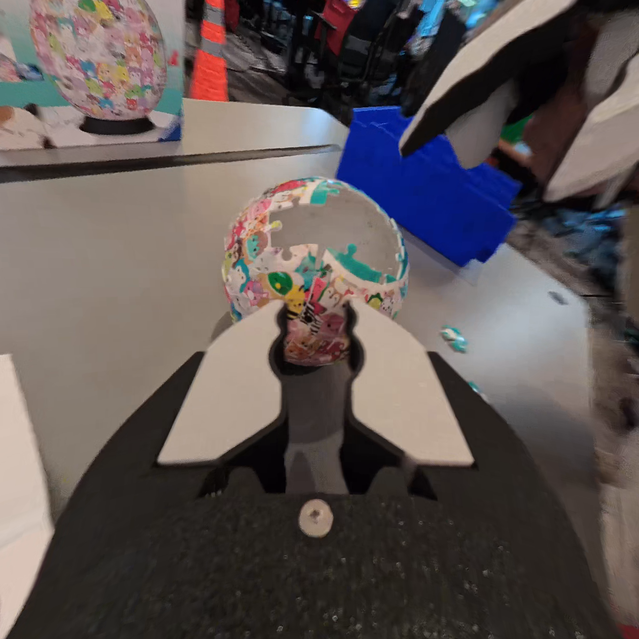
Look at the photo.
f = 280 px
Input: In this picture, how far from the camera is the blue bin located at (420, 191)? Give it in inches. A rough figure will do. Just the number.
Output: 17
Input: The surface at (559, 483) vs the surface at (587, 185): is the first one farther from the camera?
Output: Yes
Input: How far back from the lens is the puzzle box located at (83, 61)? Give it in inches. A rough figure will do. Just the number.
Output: 10
